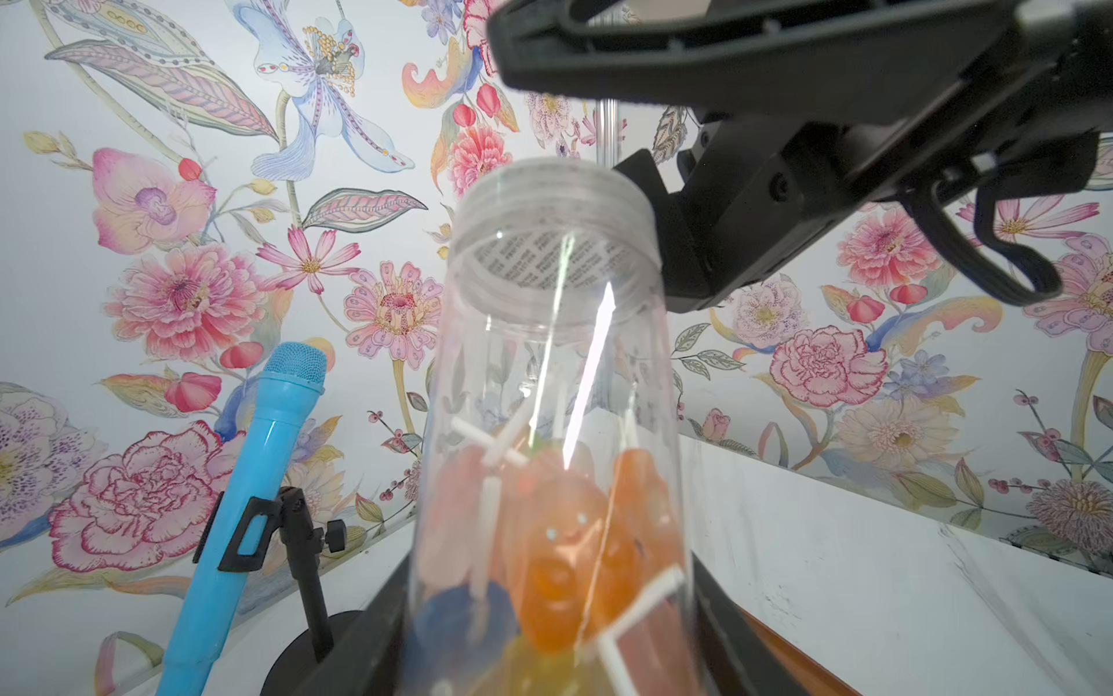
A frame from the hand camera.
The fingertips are 0.310 m off the work surface.
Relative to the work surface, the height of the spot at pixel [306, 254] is 0.367 m.
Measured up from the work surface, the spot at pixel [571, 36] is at 0.409 m.
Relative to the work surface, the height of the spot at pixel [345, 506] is 0.047 m.
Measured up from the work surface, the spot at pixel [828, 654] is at 0.000 m.
